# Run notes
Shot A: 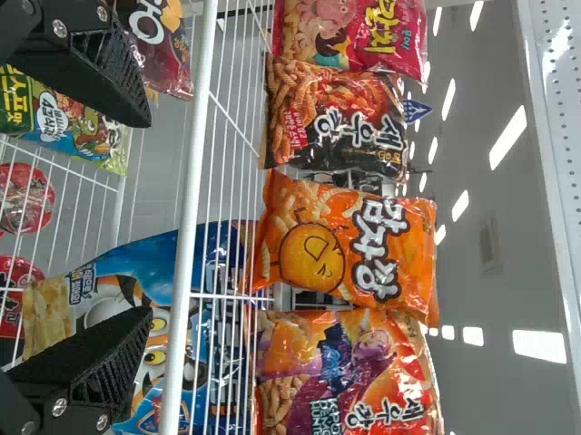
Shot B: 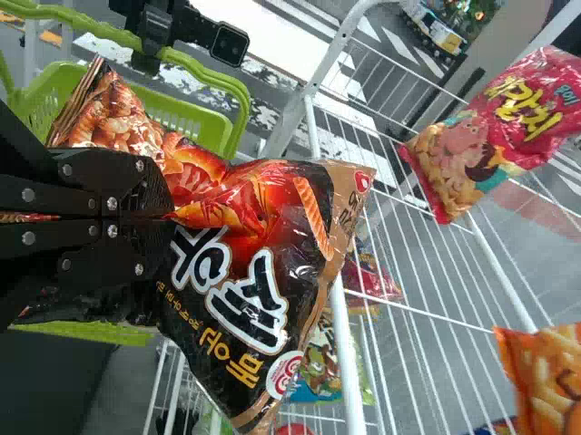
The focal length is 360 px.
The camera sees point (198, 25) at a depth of 0.458 meters.
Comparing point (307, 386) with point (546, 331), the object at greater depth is point (307, 386).
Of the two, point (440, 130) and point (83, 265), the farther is point (440, 130).
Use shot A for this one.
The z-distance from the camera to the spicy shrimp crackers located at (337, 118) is 0.451 meters.
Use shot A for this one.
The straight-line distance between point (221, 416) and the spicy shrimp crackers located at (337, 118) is 0.387 meters.
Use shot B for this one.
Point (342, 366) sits 0.235 meters from the camera.
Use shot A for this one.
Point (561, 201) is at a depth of 0.435 meters.
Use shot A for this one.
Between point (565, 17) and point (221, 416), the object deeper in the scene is point (565, 17).
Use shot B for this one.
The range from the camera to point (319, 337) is 0.521 meters.
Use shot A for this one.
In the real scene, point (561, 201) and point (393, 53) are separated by 0.291 meters, point to point.
